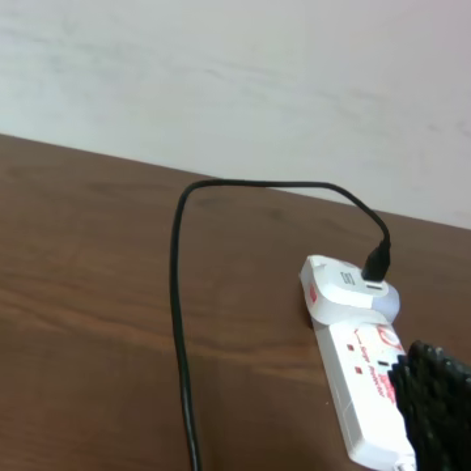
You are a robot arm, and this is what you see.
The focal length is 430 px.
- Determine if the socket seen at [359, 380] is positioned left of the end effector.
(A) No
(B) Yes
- A
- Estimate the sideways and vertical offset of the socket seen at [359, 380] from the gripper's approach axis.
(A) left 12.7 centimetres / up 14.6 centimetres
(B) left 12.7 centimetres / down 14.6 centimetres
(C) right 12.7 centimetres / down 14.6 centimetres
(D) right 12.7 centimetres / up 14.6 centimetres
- C
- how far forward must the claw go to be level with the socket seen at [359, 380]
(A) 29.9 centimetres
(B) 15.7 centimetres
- B
